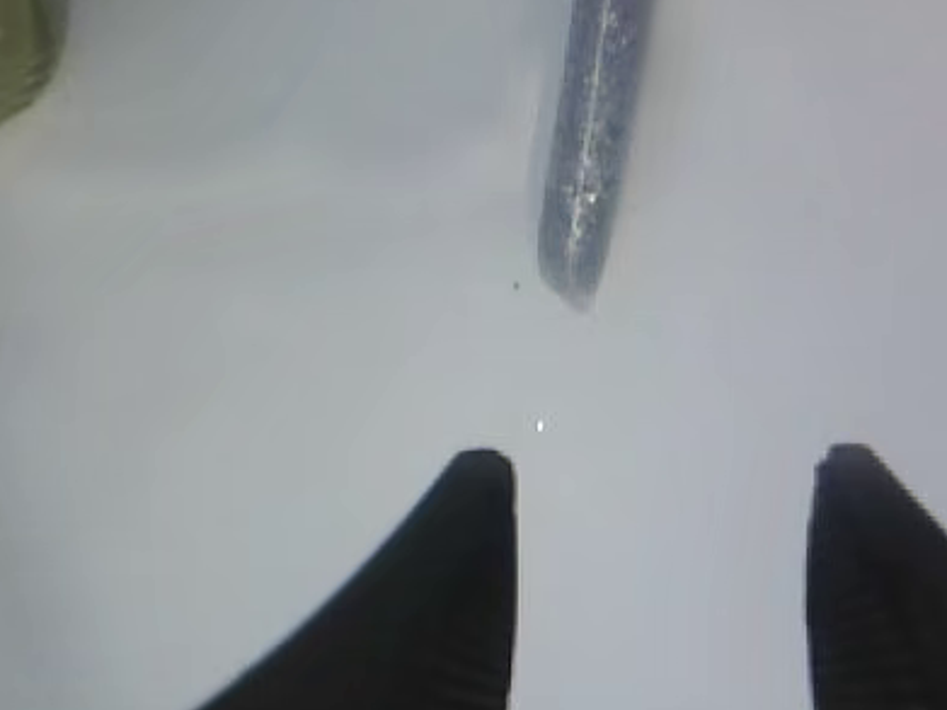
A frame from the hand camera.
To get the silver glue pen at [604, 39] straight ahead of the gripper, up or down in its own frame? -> up
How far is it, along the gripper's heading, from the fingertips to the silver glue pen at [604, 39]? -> 4.4 inches
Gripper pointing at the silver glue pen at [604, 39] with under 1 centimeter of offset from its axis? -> no
